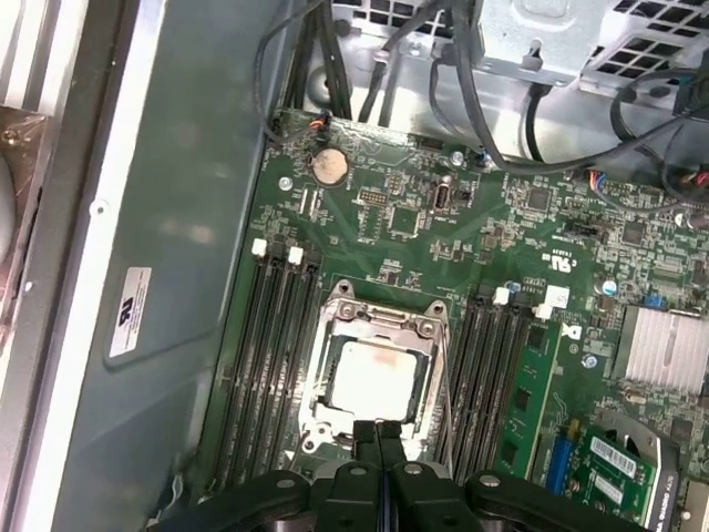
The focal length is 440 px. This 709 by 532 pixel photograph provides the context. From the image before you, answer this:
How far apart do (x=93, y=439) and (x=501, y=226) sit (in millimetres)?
220

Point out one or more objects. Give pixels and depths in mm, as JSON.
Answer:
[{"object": "cpu cover", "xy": [382, 324], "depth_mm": 250}, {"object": "finned heat sink", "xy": [665, 349], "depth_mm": 242}, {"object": "green board", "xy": [443, 237], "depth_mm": 255}]

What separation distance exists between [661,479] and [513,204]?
0.493ft

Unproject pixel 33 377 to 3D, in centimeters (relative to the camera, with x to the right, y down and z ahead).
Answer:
(-7.8, 2.6, 10.6)

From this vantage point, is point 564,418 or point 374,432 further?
point 564,418

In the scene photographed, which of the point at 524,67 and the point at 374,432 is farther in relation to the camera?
the point at 524,67

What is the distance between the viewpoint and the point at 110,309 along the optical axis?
135 millimetres

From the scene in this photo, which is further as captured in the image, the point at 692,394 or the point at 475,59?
the point at 692,394

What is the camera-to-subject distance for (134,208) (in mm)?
136

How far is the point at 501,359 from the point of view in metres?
0.250

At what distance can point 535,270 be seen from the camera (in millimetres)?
255

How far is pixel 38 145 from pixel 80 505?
9.11 inches

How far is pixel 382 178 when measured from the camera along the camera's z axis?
0.840 feet

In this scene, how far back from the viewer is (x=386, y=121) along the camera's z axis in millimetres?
271

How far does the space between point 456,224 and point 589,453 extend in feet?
0.459

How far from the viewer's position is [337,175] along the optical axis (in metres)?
0.250

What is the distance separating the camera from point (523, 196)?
0.255 metres

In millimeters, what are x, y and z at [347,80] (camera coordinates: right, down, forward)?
(-3, -119, 274)
